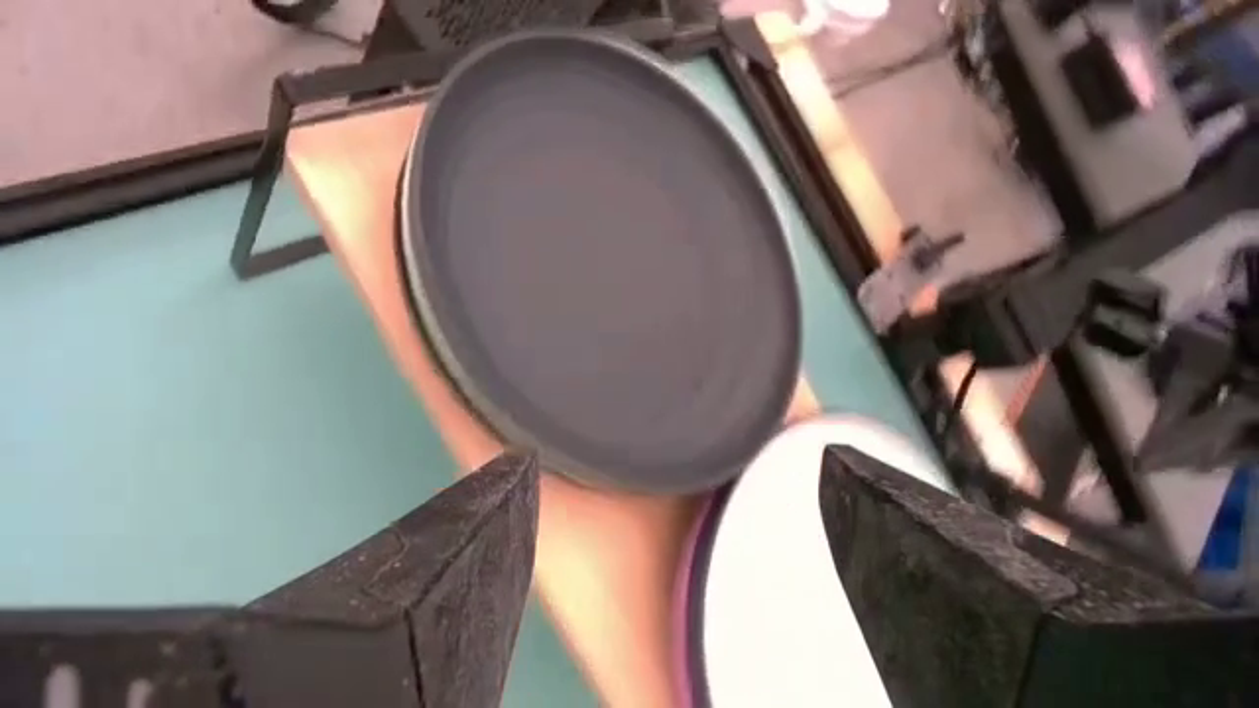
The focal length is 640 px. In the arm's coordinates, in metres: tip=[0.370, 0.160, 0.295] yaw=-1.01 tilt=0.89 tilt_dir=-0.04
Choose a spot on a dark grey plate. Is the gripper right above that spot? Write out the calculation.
Dark grey plate: pixel (600, 256)
Where the gripper would land: (337, 550)
Offset right in the image ≈ 0.066 m
Offset up in the image ≈ 0.125 m
Image right, in the arm's axes = (cos(yaw), sin(yaw)) = (cos(-1.01), sin(-1.01)) = (0.532, -0.847)
Image up, in the arm's axes = (-sin(yaw), cos(yaw)) = (0.847, 0.532)
Move = offset right × image right + offset up × image up = 0.066 × (0.532, -0.847) + 0.125 × (0.847, 0.532) = (0.141, 0.011) m
Goal = tip + move = (0.370, 0.160) + (0.141, 0.011) = (0.511, 0.171) m
Length of the move = √(0.141² + 0.011²) = 0.141 m
Lined up (within 0.02 m)? 0.141 ≥ 0.02, so no
